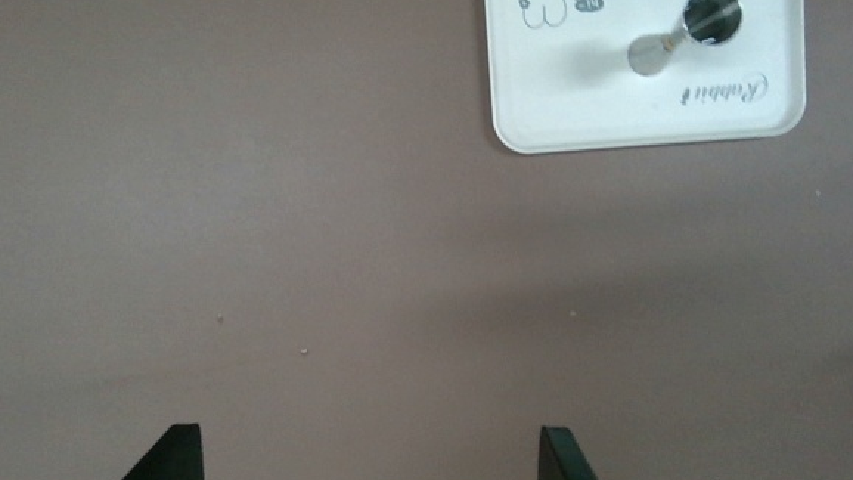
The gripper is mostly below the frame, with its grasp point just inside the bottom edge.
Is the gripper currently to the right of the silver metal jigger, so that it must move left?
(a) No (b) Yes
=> a
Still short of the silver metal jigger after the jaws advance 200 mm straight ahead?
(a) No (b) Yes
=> b
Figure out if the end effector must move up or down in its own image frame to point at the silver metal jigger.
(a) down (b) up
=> b
